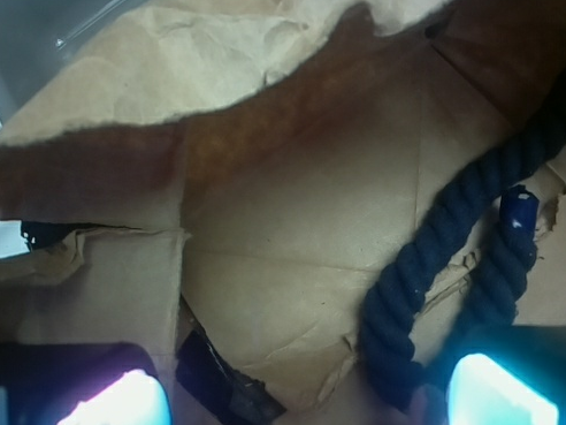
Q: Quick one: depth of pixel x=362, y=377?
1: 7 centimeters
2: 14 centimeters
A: 2
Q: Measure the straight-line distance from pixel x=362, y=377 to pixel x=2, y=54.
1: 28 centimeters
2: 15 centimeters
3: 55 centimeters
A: 1
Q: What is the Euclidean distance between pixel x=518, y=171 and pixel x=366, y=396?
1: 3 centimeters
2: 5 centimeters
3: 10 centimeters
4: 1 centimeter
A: 3
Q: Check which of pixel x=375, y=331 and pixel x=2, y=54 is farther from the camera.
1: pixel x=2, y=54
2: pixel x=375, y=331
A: 1
